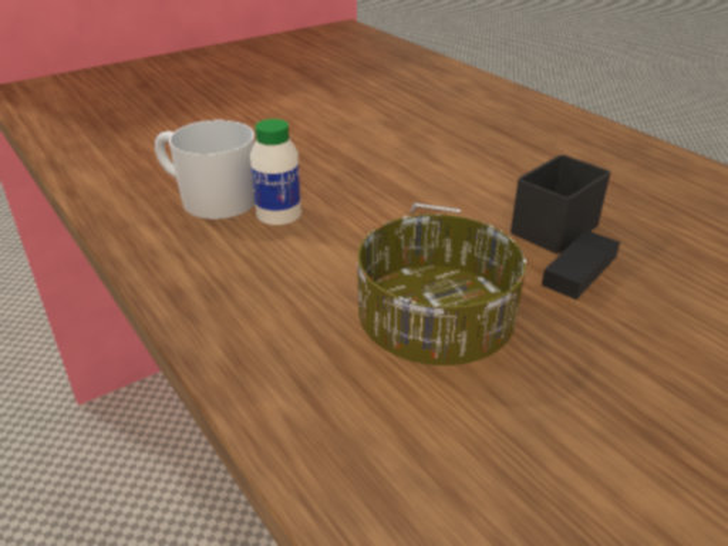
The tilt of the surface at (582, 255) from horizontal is 0 degrees.
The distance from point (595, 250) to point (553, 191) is 10.3 cm.
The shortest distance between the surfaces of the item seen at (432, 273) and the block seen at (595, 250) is 3.5 cm.
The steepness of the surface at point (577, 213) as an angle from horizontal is 90 degrees.
